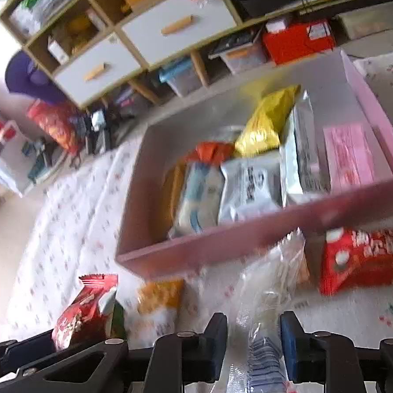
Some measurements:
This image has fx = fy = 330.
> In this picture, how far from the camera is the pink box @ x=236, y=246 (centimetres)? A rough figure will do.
25 cm
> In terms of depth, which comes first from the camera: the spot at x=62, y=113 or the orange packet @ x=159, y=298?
the orange packet @ x=159, y=298
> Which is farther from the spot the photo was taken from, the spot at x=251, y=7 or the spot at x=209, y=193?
the spot at x=251, y=7
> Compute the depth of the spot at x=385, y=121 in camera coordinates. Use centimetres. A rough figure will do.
22 cm
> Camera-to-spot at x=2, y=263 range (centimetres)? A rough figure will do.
153 cm
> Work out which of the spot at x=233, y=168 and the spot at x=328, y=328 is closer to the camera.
the spot at x=328, y=328
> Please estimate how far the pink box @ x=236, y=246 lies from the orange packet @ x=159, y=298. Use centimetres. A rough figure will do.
8 cm
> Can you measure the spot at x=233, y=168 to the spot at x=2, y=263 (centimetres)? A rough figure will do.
168 cm
